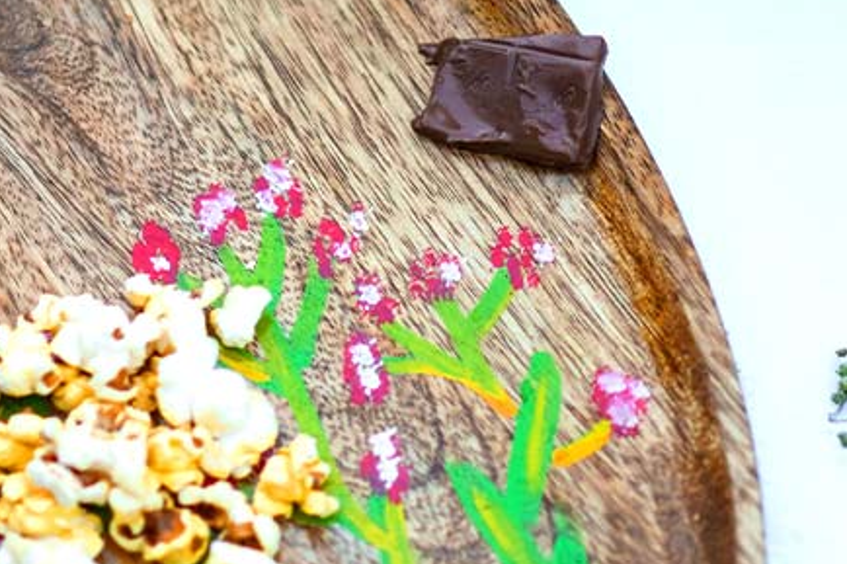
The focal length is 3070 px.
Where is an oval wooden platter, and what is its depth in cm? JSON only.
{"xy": [121, 131], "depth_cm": 69.8}
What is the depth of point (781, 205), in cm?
70.6
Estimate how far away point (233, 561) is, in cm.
64.2
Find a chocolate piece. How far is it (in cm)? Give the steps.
Pixel: (518, 96)
Endpoints: (432, 92), (600, 102)
Span in pixels = sqrt((600 - 432)^2 + (102 - 92)^2) = 168 px
Real span ≈ 3.8 cm
Depth = focal length * real span / span in pixels = 3070 * 3.8 / 168 = 69.4 cm
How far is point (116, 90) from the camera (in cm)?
70.1
